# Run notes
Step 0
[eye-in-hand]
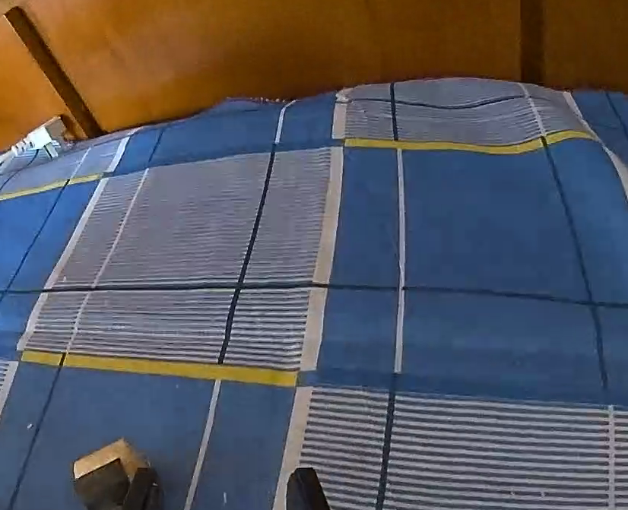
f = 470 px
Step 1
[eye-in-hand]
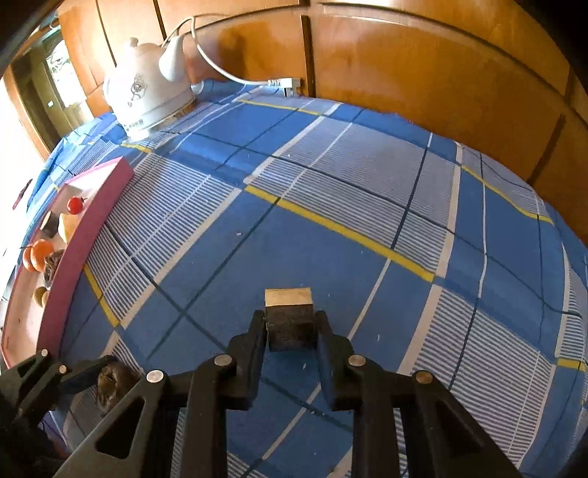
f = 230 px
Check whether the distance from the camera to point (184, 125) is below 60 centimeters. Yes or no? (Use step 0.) yes
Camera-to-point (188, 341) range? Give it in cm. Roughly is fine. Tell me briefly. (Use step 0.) Close to 22 centimeters.
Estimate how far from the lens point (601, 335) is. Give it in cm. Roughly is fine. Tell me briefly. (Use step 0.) Roughly 18 centimeters from the viewpoint.
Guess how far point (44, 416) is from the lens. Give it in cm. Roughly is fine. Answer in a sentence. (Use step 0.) Its depth is about 20 centimeters.
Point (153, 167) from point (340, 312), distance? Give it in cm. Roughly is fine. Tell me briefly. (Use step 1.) Best guess: 26 centimeters.
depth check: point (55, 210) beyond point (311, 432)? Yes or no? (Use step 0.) yes
